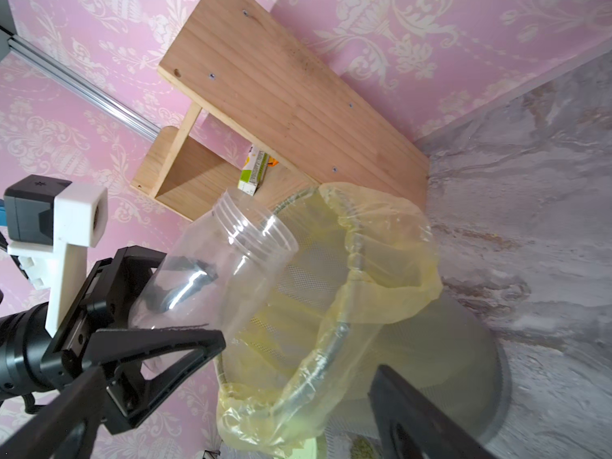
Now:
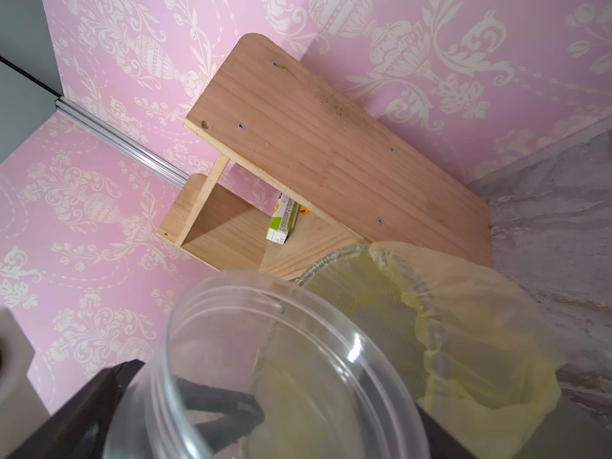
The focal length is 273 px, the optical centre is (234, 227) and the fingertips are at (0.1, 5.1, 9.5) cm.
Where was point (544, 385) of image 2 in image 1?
[427, 275]
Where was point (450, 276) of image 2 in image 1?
[375, 203]
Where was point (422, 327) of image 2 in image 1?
[349, 239]
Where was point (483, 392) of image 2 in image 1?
[385, 280]
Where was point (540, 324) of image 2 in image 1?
[428, 233]
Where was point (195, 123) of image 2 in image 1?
[168, 71]
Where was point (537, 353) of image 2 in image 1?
[424, 254]
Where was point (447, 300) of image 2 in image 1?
[369, 219]
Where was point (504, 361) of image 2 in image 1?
[401, 259]
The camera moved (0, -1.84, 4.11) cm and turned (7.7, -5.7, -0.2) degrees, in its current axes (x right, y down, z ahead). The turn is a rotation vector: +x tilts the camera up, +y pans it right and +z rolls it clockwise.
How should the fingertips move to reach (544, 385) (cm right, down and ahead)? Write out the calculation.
Same point in image 1: (427, 275)
Lens distortion: small
Without the rotation = (427, 275) rotated by (-7.7, 5.7, 0.2) degrees = (479, 321)
Shift in x = 479 − 544 = -65 px
Pixels from centre = 479 − 234 = 245 px
Depth = (focal length × move right − pixels from centre × move ahead) ÷ shift = (273 × 0 − 245 × 4.11) ÷ (-65) = (0 − 1006.95) ÷ (-65) = -1006.95 ÷ (-65) = 15.5 cm
Right of the camera ≈ 17.7 cm
Down from the camera ≈ 8.4 cm
Offset = (right, down, depth) − fingertips = (17.7, 8.4, 15.5) − (0.1, 5.1, 9.5) = (17.6, 3.3, 6.0) cm
Would the fingertips close on that exact spot? no
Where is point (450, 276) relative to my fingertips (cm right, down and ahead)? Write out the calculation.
Same point in image 1: (375, 203)
Lens distortion: small
Without the rotation = (375, 203) rotated by (-7.7, 5.7, 0.2) degrees = (411, 240)
Shift in x = 411 − 450 = -39 px
Pixels from centre = 411 − 234 = 177 px
Depth = (focal length × move right − pixels from centre × move ahead) ÷ shift = (273 × 0 − 177 × 4.11) ÷ (-39) = (0 − 727.47) ÷ (-39) = -727.47 ÷ (-39) = 18.7 cm
Right of the camera ≈ 14.9 cm
Down from the camera ≈ 3.1 cm
Offset = (right, down, depth) − fingertips = (14.9, 3.1, 18.7) − (0.1, 5.1, 9.5) = (14.8, -2.0, 9.2) cm
Would the fingertips close on that exact spot? no
